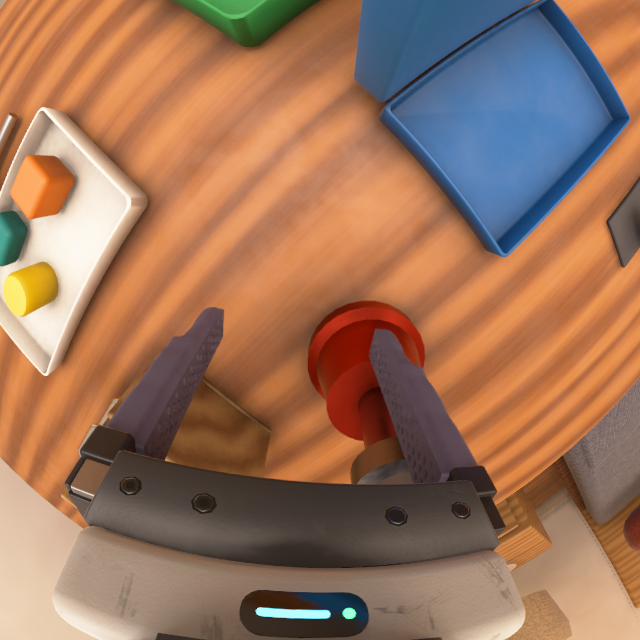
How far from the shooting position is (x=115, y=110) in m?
0.170

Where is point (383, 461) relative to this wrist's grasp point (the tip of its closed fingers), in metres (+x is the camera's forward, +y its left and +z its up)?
(-0.050, -0.037, -0.051)

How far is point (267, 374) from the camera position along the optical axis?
25.2cm

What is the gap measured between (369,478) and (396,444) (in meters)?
0.018

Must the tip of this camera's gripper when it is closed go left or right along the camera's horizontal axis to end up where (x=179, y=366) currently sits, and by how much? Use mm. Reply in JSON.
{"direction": "left", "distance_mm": 39}

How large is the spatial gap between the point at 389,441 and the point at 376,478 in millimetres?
18

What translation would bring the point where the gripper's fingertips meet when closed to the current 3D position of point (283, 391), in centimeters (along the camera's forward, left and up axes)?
(9.1, 1.9, -5.3)

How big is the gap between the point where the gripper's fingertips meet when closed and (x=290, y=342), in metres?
0.076

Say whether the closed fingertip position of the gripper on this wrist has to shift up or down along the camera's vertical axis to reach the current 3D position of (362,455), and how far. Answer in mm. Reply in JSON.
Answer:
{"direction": "down", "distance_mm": 53}

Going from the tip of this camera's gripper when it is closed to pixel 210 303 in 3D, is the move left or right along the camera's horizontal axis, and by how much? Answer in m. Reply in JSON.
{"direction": "left", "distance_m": 0.072}

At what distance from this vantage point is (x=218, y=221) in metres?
0.207

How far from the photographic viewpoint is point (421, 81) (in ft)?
0.490

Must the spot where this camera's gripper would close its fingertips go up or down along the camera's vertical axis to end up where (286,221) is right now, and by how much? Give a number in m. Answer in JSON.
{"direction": "up", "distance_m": 0.074}

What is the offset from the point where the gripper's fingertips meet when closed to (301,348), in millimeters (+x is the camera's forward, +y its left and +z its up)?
(76, 3, -15)

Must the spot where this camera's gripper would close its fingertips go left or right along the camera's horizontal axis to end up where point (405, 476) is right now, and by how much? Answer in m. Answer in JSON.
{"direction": "right", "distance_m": 0.046}

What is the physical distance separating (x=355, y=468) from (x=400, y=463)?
2.3 centimetres

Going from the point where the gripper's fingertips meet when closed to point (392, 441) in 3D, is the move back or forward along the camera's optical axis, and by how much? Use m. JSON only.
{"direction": "back", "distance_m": 0.042}

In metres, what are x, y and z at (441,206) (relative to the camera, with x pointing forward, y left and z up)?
(0.204, -0.087, 0.081)

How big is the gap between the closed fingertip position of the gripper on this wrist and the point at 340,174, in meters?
0.111

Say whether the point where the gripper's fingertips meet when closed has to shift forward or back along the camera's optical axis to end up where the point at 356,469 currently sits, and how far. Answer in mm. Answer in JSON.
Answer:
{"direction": "back", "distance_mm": 40}
